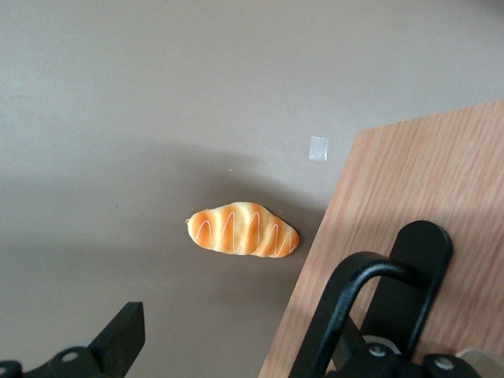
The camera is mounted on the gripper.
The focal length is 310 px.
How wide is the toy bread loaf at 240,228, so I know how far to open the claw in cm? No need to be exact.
6 cm
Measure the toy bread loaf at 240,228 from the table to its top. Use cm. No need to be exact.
4 cm
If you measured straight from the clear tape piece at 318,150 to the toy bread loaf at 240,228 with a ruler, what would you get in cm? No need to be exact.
15 cm
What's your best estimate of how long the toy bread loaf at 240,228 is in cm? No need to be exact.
13 cm
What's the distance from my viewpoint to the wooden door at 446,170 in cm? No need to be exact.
15 cm
